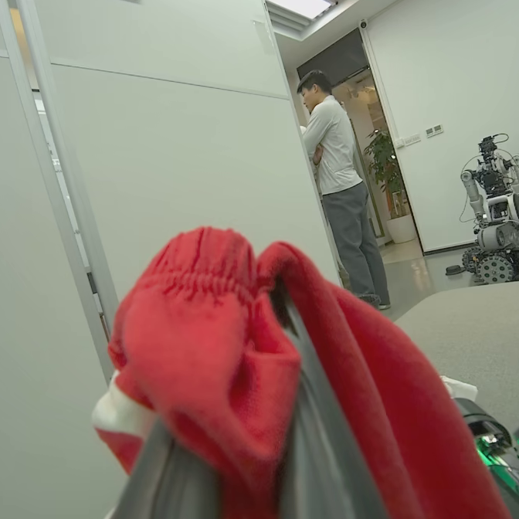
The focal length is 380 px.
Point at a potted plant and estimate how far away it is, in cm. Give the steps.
Pixel: (401, 228)
Opposite edges: (373, 132), (406, 241)
Span in pixels = sqrt((406 - 373)^2 + (241 - 132)^2) = 114 px
Physical span: about 134.9 cm
Distance = focal length * physical span / span in pixels = 380 * 134.9 / 114 = 449.7 cm
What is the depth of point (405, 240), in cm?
457.4
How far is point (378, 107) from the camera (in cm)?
397.5
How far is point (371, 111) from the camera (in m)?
4.137
